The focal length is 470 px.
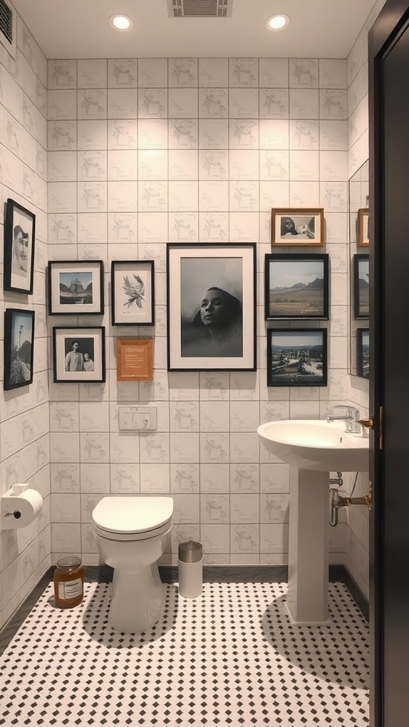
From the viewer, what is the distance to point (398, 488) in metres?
1.07

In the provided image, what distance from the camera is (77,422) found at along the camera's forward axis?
2619 millimetres

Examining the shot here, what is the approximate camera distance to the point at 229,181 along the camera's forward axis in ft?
8.36

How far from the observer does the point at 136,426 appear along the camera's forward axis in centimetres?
259

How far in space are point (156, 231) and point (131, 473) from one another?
1345mm

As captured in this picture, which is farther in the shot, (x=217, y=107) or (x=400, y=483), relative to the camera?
(x=217, y=107)

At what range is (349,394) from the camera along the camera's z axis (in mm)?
2559

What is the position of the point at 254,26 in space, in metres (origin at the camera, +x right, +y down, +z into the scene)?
(0.24, -1.63, 2.26)

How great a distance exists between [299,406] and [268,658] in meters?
1.21

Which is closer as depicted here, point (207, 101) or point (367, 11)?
point (367, 11)

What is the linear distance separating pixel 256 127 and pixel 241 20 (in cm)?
49

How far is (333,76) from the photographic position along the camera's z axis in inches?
99.2

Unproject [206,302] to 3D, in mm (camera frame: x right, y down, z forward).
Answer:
(14, -332, 2566)

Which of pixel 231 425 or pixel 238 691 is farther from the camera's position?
pixel 231 425

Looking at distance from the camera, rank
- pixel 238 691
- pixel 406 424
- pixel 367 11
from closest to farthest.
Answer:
pixel 406 424
pixel 238 691
pixel 367 11

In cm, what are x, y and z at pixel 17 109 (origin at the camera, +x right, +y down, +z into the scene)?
(-86, -117, 216)

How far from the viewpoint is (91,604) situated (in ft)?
7.89

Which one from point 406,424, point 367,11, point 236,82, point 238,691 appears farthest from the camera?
point 236,82

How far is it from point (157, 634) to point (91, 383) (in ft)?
4.22

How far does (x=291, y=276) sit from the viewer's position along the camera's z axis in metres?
2.54

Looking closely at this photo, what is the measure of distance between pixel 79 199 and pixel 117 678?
7.49ft

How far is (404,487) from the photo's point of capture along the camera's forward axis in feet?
3.39

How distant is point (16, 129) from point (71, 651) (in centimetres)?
235
